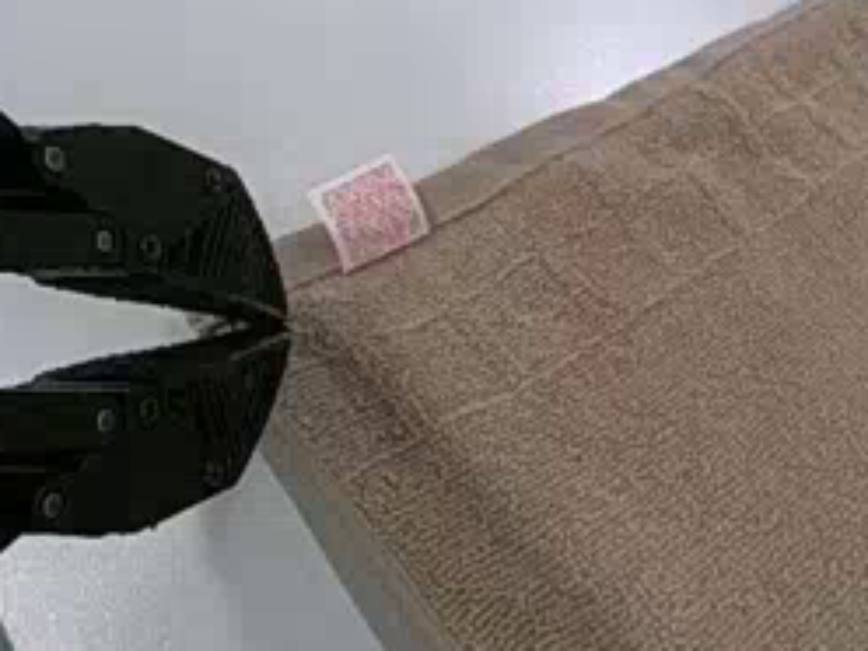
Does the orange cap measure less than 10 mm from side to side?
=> I don't see the orange cap anywhere in the frame.
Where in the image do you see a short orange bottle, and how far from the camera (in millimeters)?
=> This photo doesn't show any short orange bottle.
